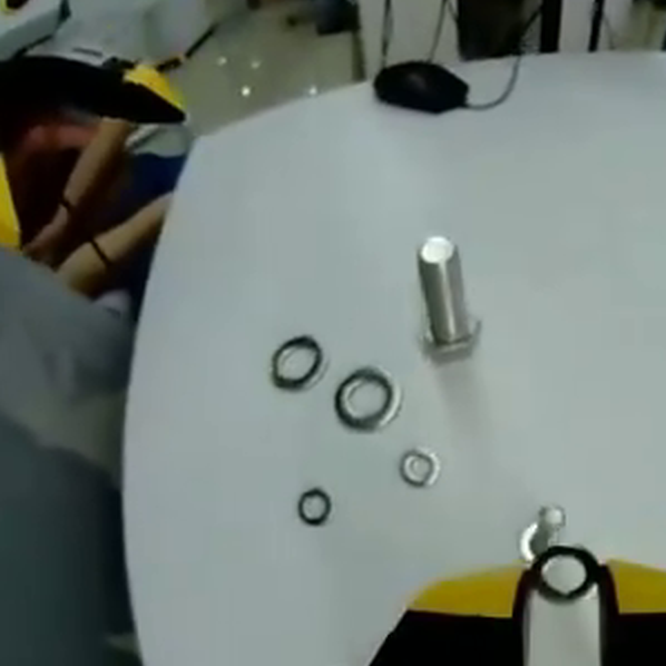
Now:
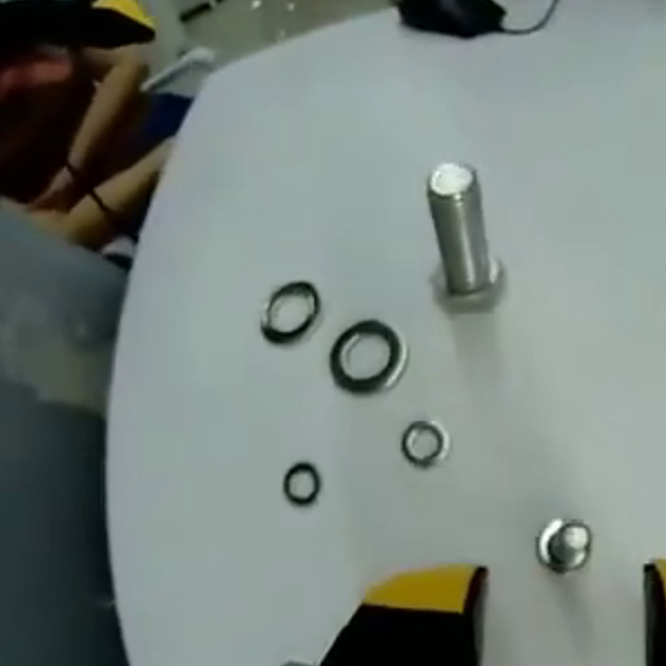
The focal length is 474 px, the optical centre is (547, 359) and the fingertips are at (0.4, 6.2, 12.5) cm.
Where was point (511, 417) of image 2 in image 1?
[491, 444]
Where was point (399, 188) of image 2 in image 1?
[383, 255]
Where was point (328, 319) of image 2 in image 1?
[330, 368]
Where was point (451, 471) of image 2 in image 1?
[442, 490]
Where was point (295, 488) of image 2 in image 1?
[307, 511]
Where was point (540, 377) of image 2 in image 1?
[513, 410]
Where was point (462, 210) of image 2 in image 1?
[446, 275]
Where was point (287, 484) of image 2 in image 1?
[301, 508]
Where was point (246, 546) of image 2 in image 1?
[262, 565]
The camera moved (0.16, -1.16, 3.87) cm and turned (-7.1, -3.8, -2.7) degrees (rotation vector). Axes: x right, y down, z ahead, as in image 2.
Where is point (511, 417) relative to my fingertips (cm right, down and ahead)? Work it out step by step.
Same point in image 1: (491, 444)
Lens distortion: small
Corrected for the turn = (491, 444) rotated by (7.1, 3.8, 2.7) degrees = (521, 382)
Shift in y = 382 − 417 = -35 px
Pixels from centre = 382 − 359 = 23 px
Depth = (focal length × move down − pixels from centre × move ahead) / shift = (474 × (-1.16) − 23 × 3.87) / (-35) = (-549.84 − 89.01) / (-35) = -638.85 / (-35) = 18.3 cm
Right of the camera = (x − centre x) × depth / focal length = (511 − 547) × 18.3 / 474 = -1.4 cm
Down from the camera = (y − centre y) × depth / focal length = (417 − 359) × 18.3 / 474 = 2.2 cm
From the fingertips = (right, down, depth) − fingertips = (-1.4, 2.2, 18.3) − (0.4, 6.2, 12.5) = (-1.8, -4.0, 5.8) cm
Would the fingertips close on that exact spot? no
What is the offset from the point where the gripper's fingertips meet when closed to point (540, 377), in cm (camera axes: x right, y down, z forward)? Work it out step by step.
Same point in image 1: (513, 410)
Lens distortion: small
Corrected for the turn = (513, 410) rotated by (7.1, 3.8, 2.7) degrees = (544, 350)
Shift in y = 350 − 377 = -27 px
Pixels from centre = 350 − 359 = -9 px
Depth = (focal length × move down − pixels from centre × move ahead) / shift = (474 × (-1.16) − (-9) × 3.87) / (-27) = (-549.84 − (-34.83)) / (-27) = -515.01 / (-27) = 19.1 cm
Right of the camera = (x − centre x) × depth / focal length = (540 − 547) × 19.1 / 474 = -0.3 cm
Down from the camera = (y − centre y) × depth / focal length = (377 − 359) × 19.1 / 474 = 0.7 cm
From the fingertips = (right, down, depth) − fingertips = (-0.3, 0.7, 19.1) − (0.4, 6.2, 12.5) = (-0.7, -5.5, 6.6) cm
Would the fingertips close on that exact spot? no
